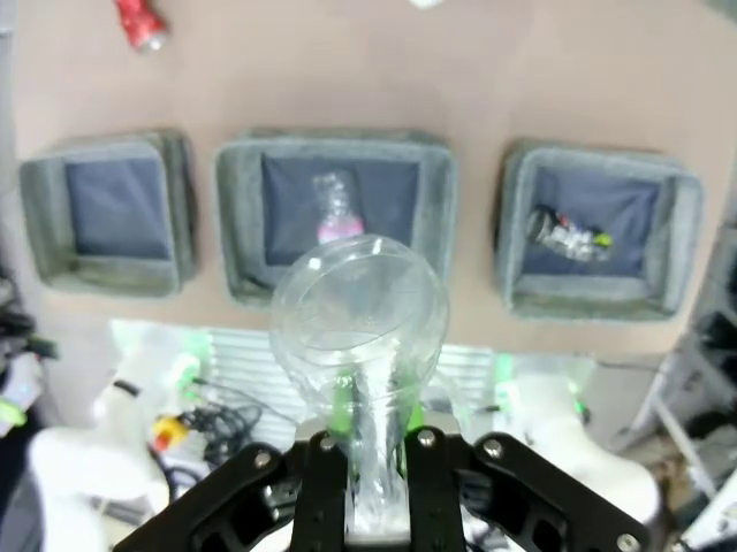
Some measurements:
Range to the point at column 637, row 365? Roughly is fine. It's roughly 170cm from the lens.
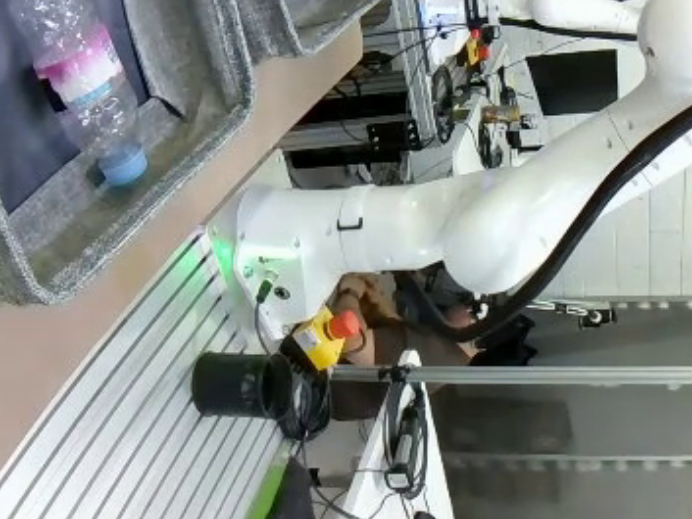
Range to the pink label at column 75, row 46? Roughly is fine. It's roughly 41cm from the lens.
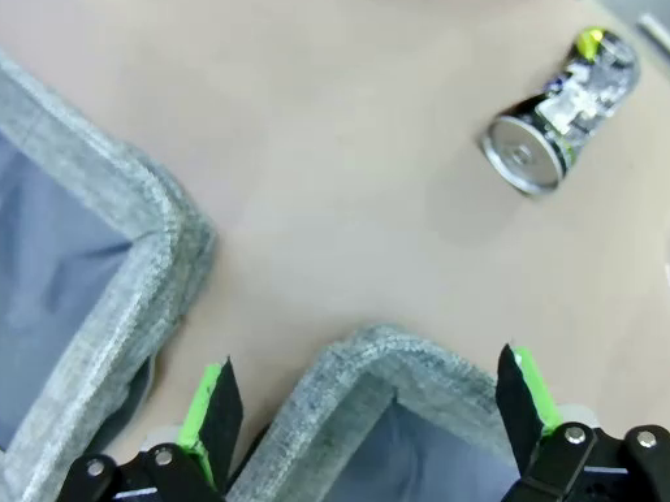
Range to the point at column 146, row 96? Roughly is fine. It's roughly 25cm from the lens.
